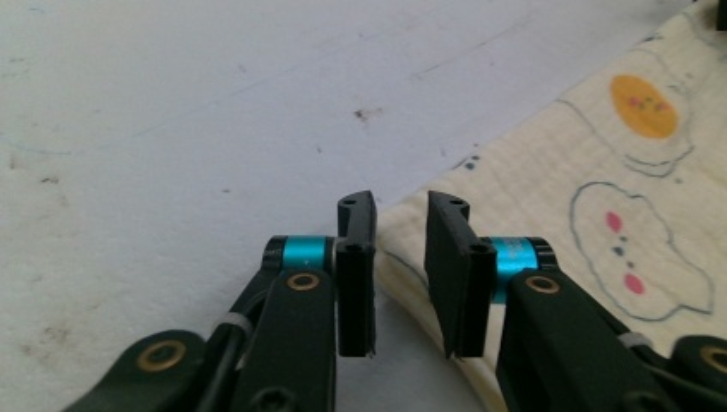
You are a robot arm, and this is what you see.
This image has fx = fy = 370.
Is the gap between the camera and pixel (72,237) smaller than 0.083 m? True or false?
false
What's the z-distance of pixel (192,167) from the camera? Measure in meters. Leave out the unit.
0.136
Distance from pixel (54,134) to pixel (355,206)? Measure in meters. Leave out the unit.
0.122
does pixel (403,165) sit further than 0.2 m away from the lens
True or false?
false
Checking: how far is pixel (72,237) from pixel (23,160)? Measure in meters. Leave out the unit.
0.038
